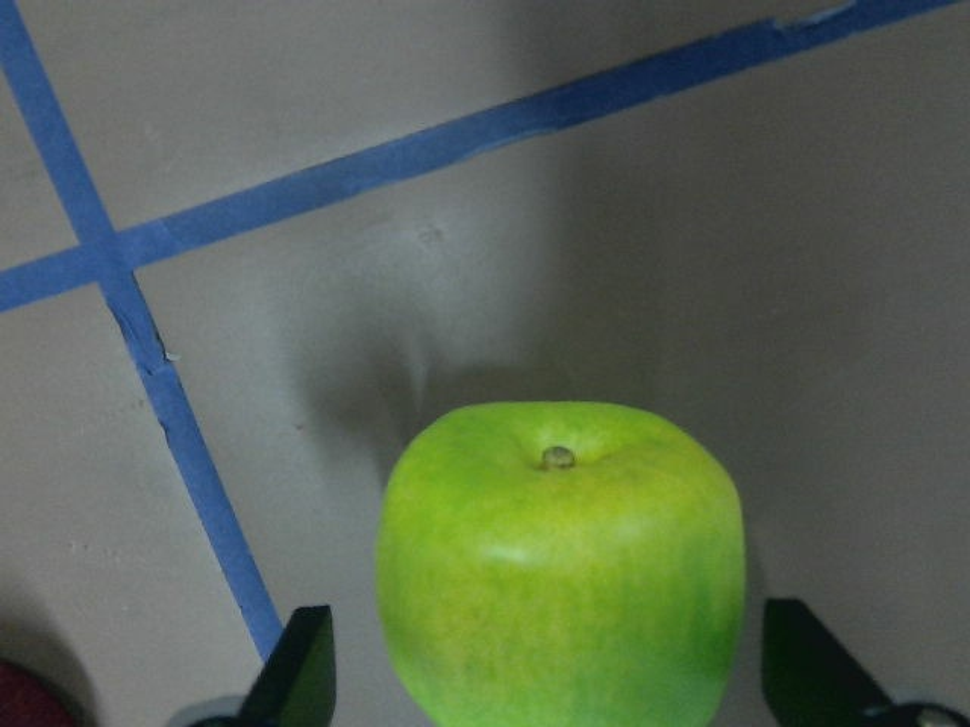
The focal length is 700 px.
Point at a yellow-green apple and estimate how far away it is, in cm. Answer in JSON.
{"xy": [561, 561], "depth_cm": 12.3}
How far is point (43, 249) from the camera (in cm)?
17.9
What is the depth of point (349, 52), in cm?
16.7
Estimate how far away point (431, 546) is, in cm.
12.9
